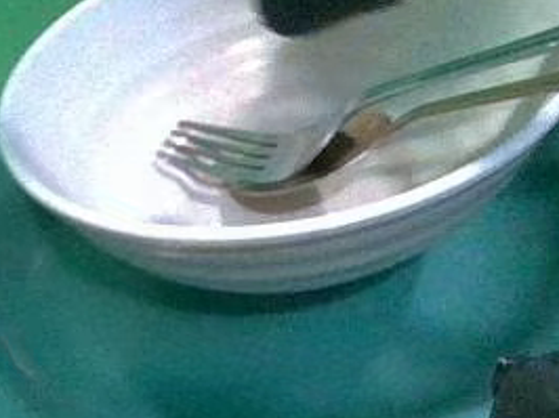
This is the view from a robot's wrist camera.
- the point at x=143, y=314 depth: 25.2 cm.
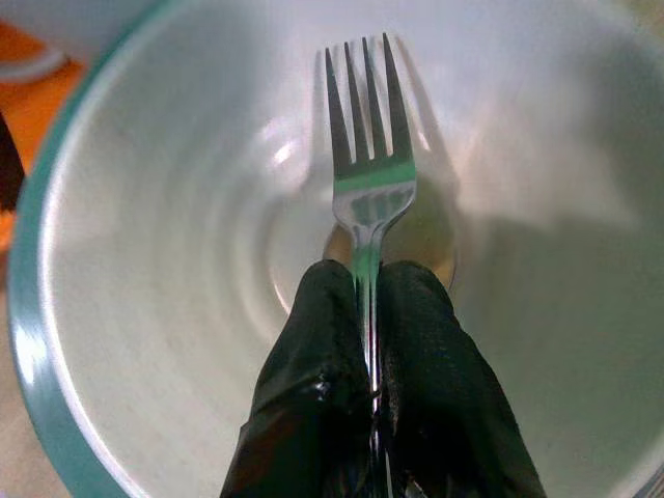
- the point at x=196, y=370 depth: 13.2 cm.
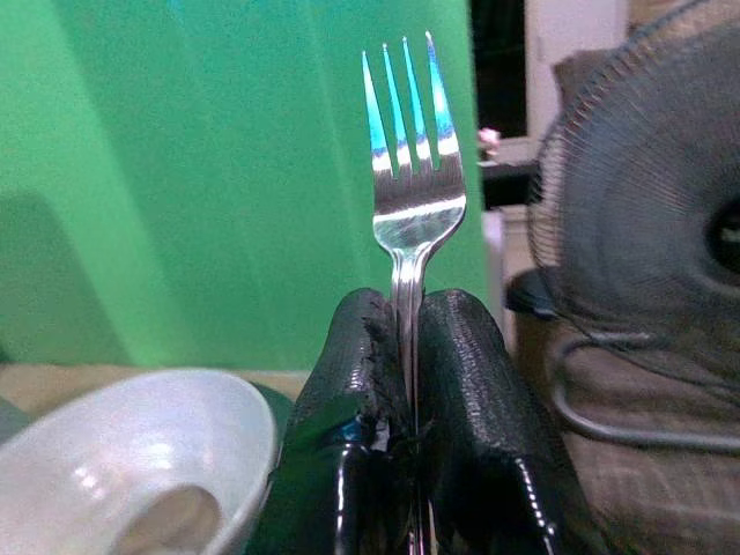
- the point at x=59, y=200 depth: 37.4 cm.
